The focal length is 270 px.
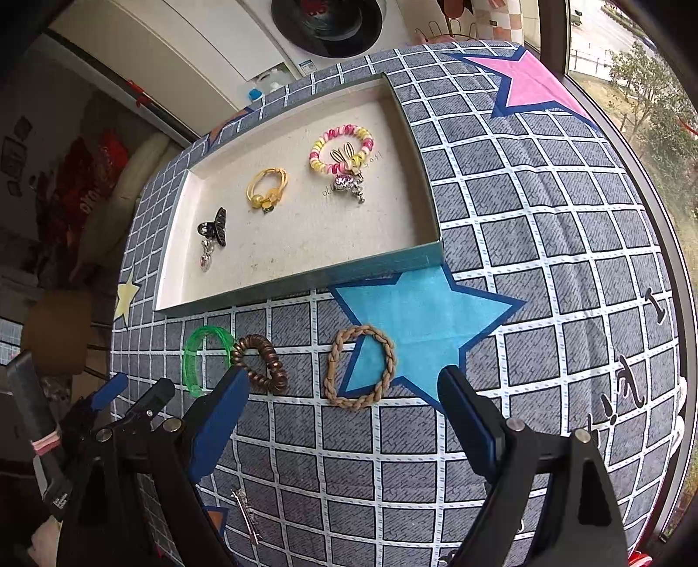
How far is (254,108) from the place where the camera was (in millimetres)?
328

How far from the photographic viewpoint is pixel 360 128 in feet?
0.71

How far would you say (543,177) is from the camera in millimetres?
151

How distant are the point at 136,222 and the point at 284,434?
514 mm

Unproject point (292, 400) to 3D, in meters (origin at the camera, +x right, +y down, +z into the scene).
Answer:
(-0.037, 0.078, 0.191)

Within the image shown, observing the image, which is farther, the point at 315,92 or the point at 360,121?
the point at 315,92

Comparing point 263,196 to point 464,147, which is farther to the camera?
point 263,196

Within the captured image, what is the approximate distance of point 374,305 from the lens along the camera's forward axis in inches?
7.28

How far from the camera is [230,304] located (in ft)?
0.74

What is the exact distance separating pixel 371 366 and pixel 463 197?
5.50 inches

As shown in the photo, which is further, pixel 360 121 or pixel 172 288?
pixel 172 288

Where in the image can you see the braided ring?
(360, 367)

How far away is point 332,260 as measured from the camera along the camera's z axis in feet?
0.67

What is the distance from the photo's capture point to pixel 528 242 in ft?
0.49

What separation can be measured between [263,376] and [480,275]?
17.5 centimetres

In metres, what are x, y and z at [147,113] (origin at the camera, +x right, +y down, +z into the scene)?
(-0.887, -0.842, 0.756)

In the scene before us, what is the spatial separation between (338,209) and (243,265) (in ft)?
0.34

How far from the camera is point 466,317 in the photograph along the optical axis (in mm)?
158
